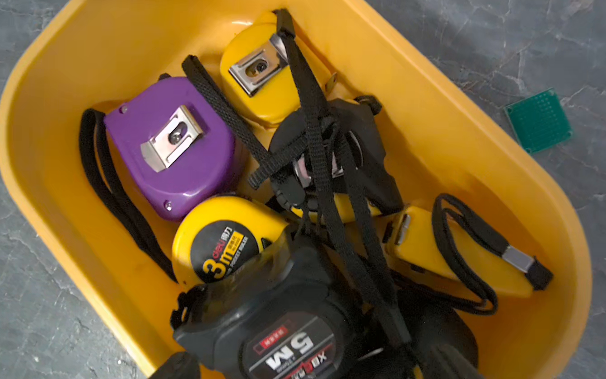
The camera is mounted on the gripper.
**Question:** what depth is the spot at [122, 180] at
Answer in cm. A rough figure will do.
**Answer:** 18

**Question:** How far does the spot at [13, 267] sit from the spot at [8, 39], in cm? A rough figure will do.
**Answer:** 15

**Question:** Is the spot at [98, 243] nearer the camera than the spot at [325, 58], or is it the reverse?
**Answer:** spot at [98, 243]

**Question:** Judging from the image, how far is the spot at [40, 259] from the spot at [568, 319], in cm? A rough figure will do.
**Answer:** 29

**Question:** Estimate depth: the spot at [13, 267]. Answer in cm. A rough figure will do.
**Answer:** 21

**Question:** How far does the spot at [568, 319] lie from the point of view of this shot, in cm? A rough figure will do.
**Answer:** 11

